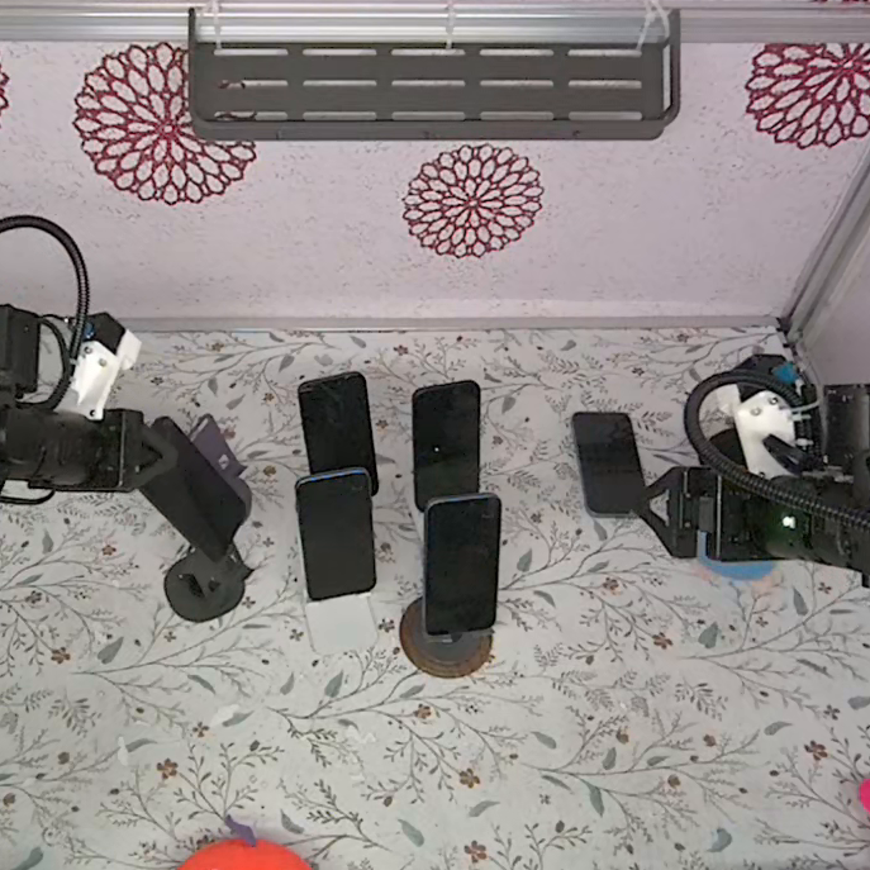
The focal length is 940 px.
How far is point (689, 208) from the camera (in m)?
1.159
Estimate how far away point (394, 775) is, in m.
0.872
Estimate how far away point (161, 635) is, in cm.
96.0
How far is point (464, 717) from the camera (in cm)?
90.8
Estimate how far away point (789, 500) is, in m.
0.632
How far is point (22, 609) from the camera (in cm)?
98.1
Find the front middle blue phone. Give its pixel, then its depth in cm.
(336, 509), 88.0 cm
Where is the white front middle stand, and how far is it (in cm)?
(343, 626), 95.8 cm
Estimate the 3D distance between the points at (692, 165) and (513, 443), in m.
0.389
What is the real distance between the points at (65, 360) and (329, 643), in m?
0.400
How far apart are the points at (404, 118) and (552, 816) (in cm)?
68.3
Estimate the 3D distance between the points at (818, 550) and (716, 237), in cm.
68.6
